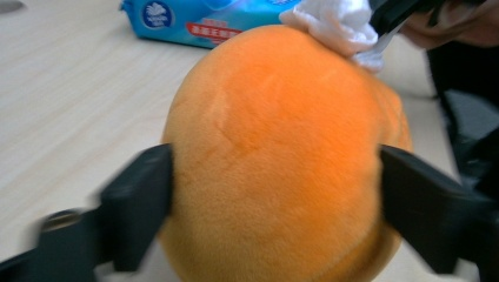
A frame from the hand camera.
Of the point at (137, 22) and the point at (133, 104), the point at (133, 104) is lower.
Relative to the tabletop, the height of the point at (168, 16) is 3.4 centimeters.
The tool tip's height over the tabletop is 6.3 centimeters.
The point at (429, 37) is 8.1 centimeters above the tabletop.
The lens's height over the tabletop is 14.9 centimeters.
